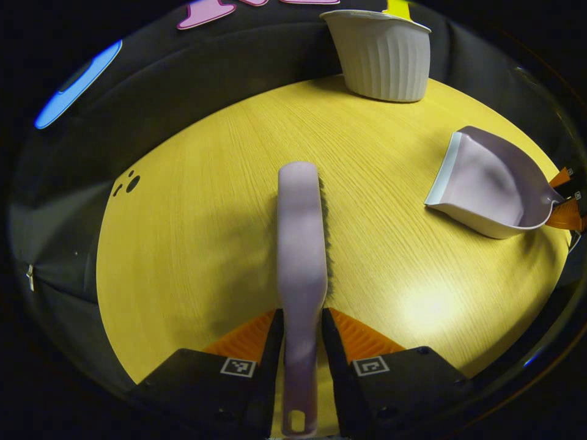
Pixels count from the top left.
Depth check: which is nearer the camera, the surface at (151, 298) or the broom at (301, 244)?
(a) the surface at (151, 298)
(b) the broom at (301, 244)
b
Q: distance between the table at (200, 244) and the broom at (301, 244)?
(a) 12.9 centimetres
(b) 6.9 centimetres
a
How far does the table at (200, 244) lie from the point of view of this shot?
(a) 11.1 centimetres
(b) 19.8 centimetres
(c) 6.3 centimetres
b
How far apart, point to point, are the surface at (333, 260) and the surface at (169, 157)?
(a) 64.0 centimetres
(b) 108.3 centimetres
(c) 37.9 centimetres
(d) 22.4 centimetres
c
